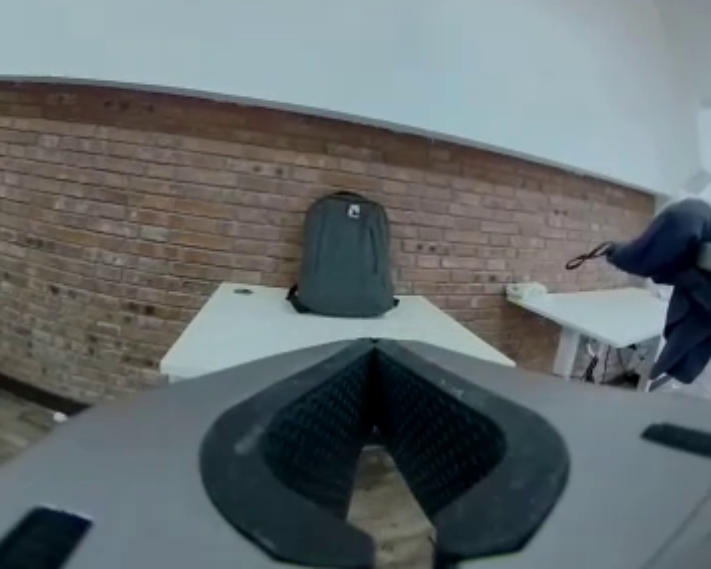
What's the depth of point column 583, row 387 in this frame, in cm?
Approximately 7.6 cm.
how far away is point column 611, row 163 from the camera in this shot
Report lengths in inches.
Approximately 47.3 in.
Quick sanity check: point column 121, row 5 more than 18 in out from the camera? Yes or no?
Yes.
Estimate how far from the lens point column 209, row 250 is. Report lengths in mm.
Approximately 1068 mm.
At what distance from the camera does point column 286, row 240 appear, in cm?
Approximately 111.4 cm.
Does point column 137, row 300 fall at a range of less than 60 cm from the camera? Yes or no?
No.
